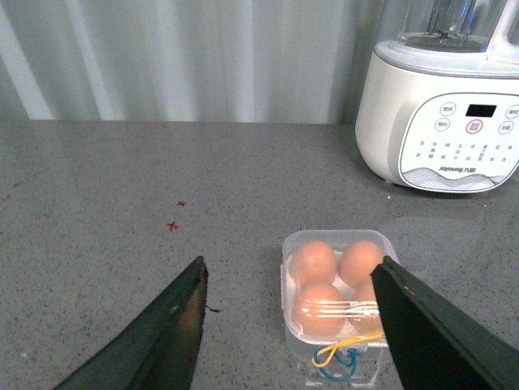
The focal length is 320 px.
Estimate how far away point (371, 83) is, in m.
0.463
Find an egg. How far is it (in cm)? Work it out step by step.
Pixel: (362, 256)
Endpoints: (342, 278), (375, 244)
Apparent size = sqrt((375 - 342)**2 + (278 - 244)**2) = 47 px
Actual size ~ 4.2 cm
Depth = focal length * actual size / apparent size = 320 * 4.2 / 47 = 28.6 cm
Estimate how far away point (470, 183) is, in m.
0.422
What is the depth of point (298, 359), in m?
0.261
